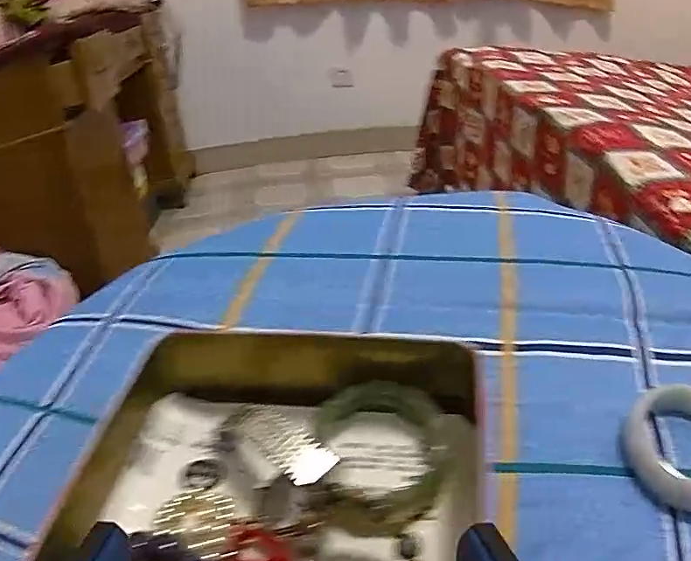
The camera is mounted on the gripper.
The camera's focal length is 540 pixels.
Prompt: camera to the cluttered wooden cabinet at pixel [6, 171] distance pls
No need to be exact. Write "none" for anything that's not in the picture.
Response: 996 millimeters

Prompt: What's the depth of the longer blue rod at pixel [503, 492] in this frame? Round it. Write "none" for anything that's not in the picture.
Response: none

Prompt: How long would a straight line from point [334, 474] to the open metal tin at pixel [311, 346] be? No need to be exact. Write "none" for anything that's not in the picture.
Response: 68 millimeters

